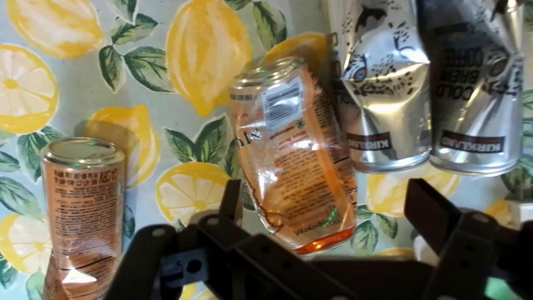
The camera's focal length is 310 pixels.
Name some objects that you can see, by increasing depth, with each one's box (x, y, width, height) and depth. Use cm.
- crushed silver can: [421, 0, 102, 176], 18.7 cm
- crushed silver can: [328, 0, 103, 173], 19.4 cm

